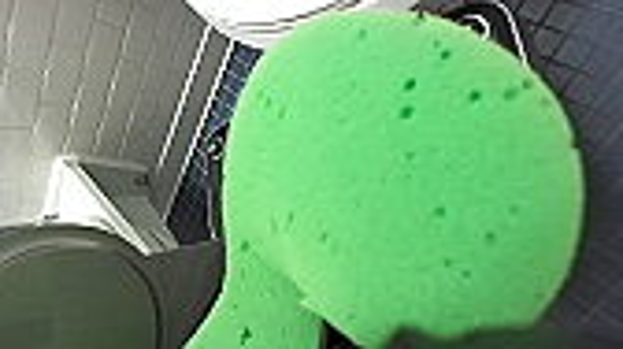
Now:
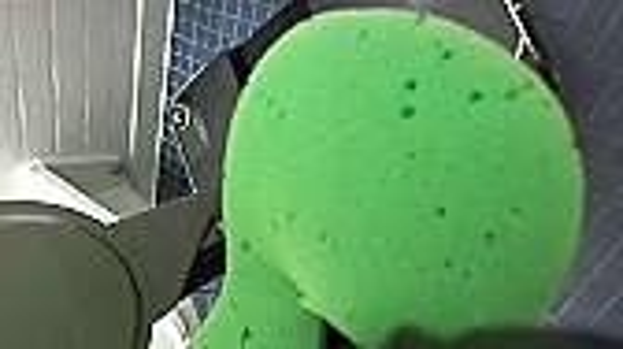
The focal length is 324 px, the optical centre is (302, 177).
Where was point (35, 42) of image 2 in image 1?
[105, 53]
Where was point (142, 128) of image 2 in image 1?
[175, 146]
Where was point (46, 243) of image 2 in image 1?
[96, 274]
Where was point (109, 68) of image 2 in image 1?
[162, 87]
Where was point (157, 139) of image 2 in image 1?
[185, 159]
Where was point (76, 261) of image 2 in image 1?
[115, 296]
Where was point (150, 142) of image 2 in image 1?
[178, 162]
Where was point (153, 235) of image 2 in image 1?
[179, 276]
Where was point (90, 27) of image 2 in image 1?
[156, 50]
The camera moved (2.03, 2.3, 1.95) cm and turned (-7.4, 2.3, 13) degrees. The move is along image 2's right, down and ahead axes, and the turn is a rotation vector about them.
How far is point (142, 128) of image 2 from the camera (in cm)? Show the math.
Same point in image 1: (175, 146)
Lens distortion: small
Without the rotation = (175, 146) rotated by (7.4, -2.3, -13) degrees = (149, 135)
Disparity in x = 149 - 142 = 7 px, too small to triangulate
Depth ≈ 124.7 cm
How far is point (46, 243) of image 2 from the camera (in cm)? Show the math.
Same point in image 1: (96, 274)
Lens distortion: small
Without the rotation = (96, 274) rotated by (7.4, -2.3, -13) degrees = (108, 276)
Disparity in x = 108 - 46 = 62 px
Pixels from centre = 108 - 302 = -194 px
Depth = (focal length · move right - pixels from centre · move ahead) / disparity = (324 · 2.03 - (-194) · 1.95) / 62 = (657.72 - (-378.3)) / 62 = 1036.02 / 62 = 16.7 cm
